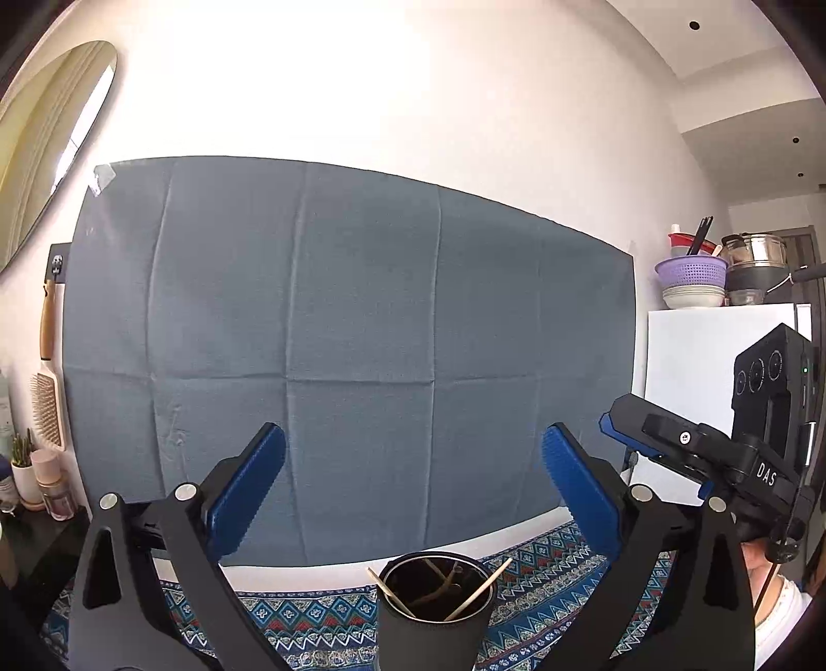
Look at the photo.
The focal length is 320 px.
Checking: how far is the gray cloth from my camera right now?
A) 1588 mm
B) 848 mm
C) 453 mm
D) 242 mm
C
